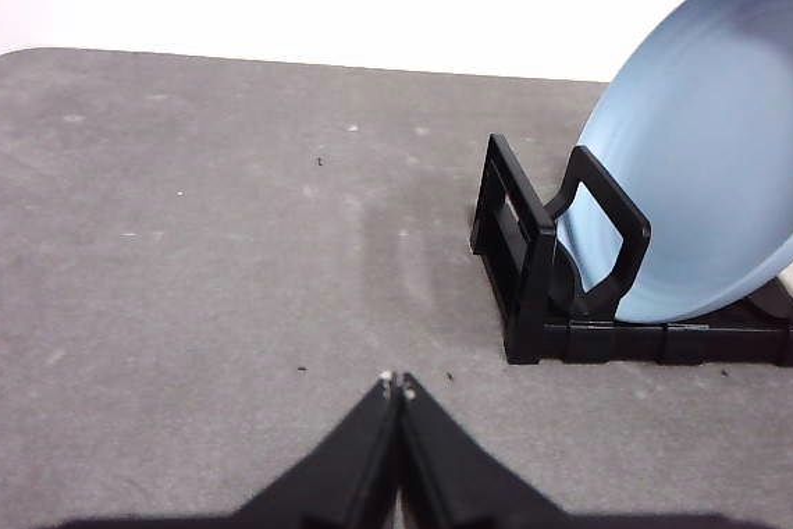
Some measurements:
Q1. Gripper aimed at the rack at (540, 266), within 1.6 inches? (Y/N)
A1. N

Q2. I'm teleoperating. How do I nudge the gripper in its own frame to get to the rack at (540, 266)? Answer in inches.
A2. 2.6 inches right / 1.2 inches down / 6.2 inches forward

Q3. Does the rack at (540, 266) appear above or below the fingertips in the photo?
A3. above

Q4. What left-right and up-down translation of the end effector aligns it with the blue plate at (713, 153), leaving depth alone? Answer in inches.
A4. 6.7 inches right / 0.4 inches up

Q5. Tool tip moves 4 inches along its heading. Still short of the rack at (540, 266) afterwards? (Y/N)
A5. Y

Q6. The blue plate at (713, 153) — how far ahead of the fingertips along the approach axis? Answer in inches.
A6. 8.9 inches

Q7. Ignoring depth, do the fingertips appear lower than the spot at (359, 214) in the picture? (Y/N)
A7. Y

